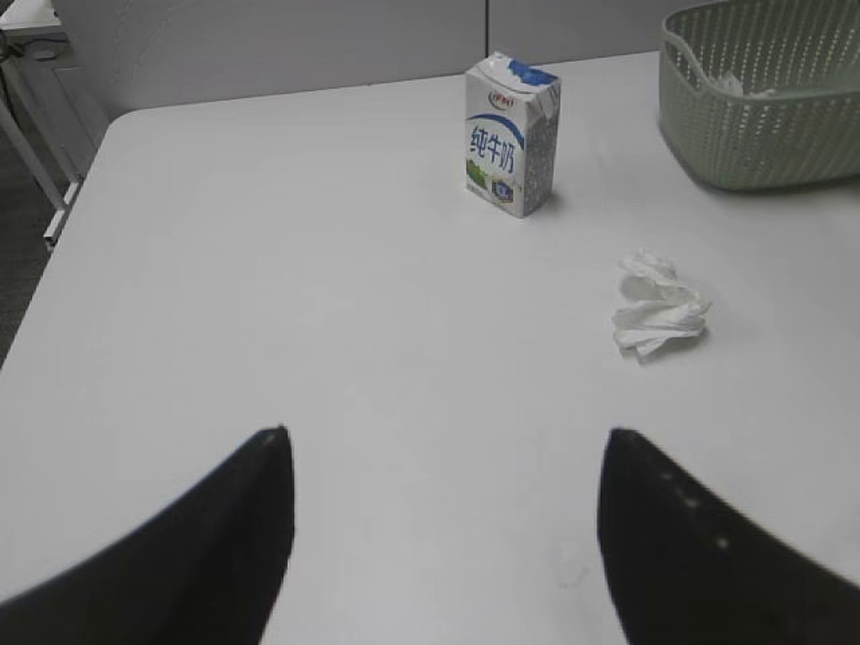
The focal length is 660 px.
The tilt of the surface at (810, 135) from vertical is 4 degrees.
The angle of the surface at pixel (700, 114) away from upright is 6 degrees.
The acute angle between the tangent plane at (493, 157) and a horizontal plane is 87 degrees.
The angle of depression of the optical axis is 48 degrees.
